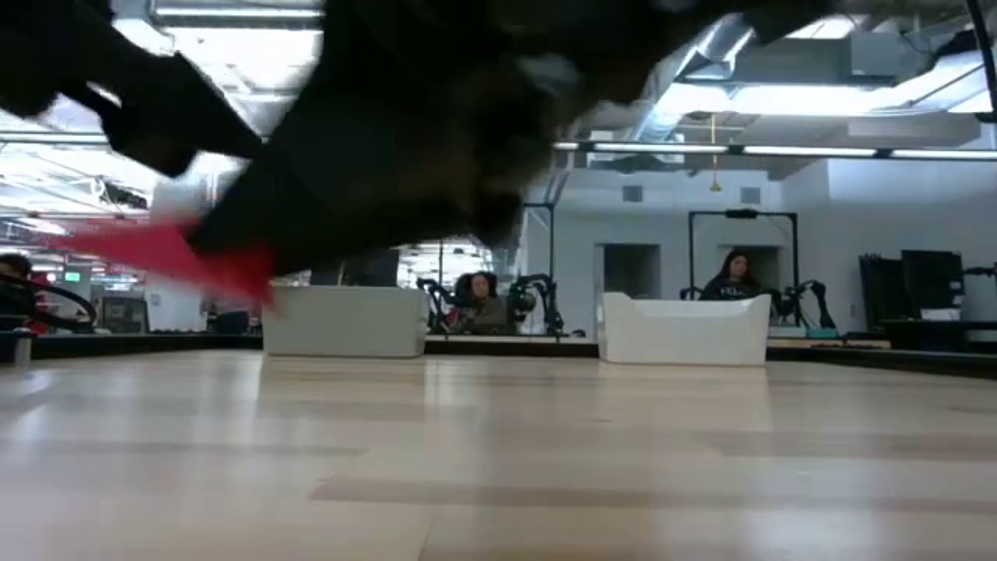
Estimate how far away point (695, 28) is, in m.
0.161
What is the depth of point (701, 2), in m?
0.153
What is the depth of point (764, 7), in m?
0.188
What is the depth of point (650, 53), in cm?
15.3
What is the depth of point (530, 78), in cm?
13.4
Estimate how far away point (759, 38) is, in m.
0.198
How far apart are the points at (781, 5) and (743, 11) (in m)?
0.017
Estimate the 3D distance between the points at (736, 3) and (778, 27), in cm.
3.5
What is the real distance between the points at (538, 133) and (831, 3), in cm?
11.0
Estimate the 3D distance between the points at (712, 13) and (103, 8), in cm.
27.8
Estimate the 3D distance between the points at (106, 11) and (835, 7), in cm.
31.7
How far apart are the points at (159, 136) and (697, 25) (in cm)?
24.6
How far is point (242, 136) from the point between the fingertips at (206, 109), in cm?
3.1
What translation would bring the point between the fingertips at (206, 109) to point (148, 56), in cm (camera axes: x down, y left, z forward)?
-0.7, 0.1, -3.4
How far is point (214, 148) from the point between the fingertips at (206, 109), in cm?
3.6
